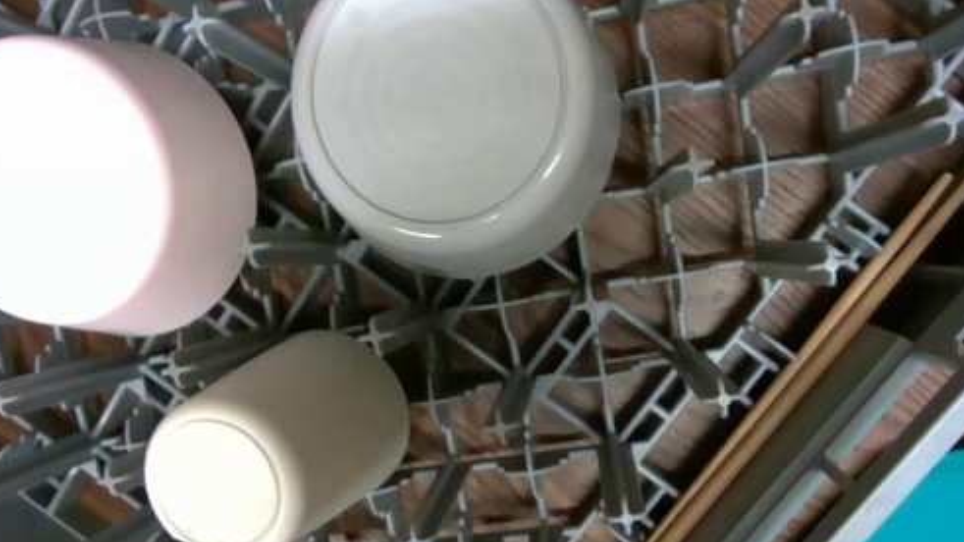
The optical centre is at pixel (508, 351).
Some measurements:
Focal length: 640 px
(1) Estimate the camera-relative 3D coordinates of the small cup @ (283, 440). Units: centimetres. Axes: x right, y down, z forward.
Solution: (-7.1, 2.8, 20.2)
